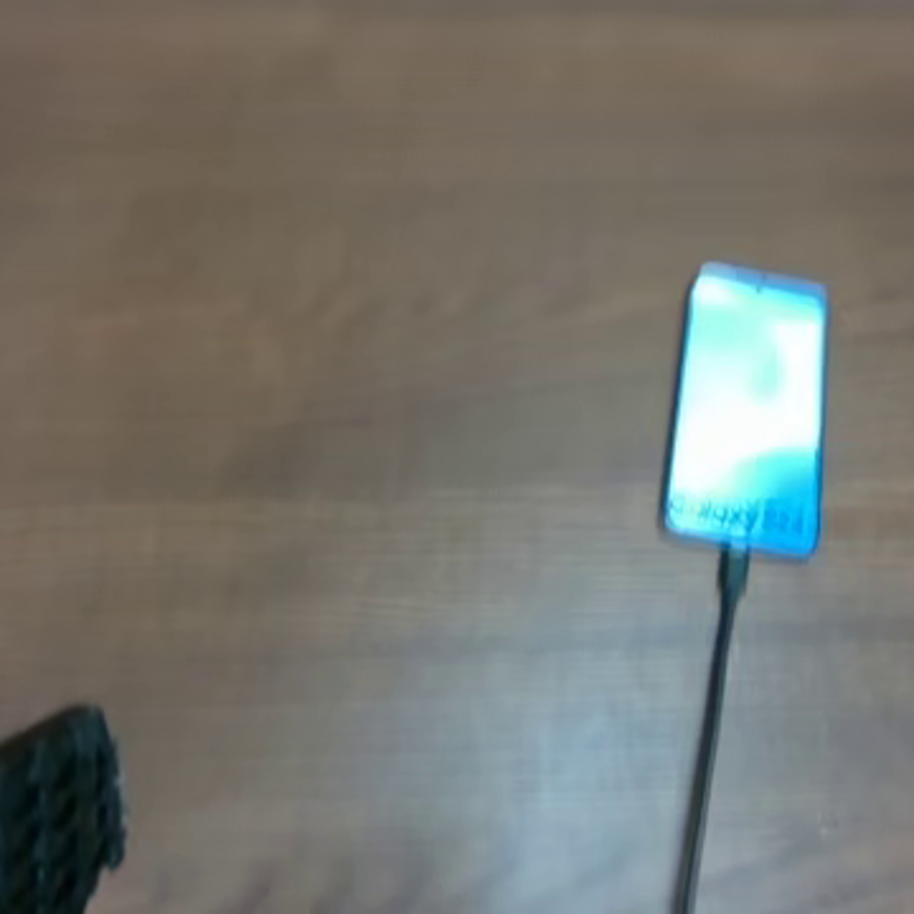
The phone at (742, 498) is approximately 76mm in width.
